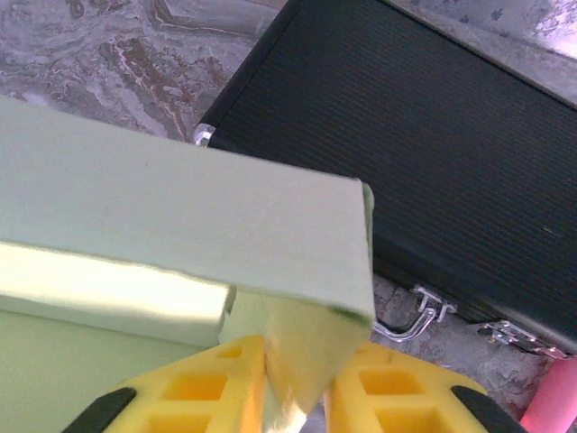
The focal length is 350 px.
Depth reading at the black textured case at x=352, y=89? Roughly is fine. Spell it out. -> twenty-five centimetres
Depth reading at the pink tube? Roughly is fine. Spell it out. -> twenty-five centimetres
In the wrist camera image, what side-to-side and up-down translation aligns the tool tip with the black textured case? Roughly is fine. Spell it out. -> right: four centimetres, up: five centimetres
